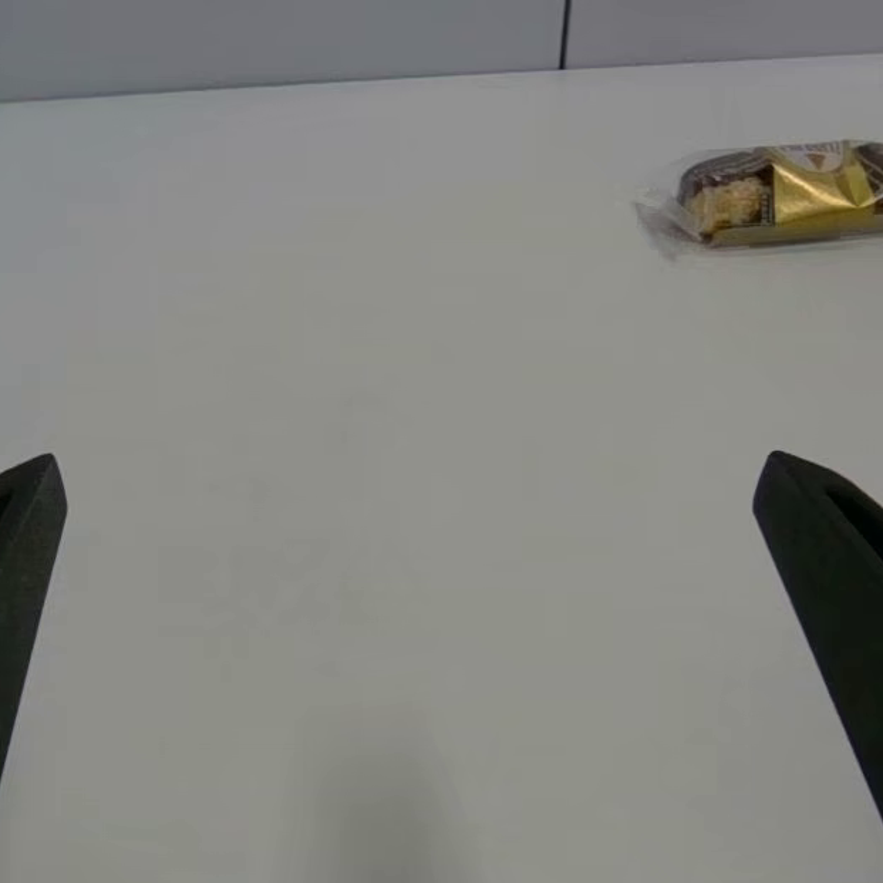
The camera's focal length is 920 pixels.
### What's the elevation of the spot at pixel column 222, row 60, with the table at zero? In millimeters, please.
17 millimetres.

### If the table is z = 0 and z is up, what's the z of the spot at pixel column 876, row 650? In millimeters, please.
131 millimetres.

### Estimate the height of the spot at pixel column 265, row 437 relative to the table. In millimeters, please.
0 millimetres.

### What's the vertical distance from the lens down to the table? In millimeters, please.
210 millimetres.

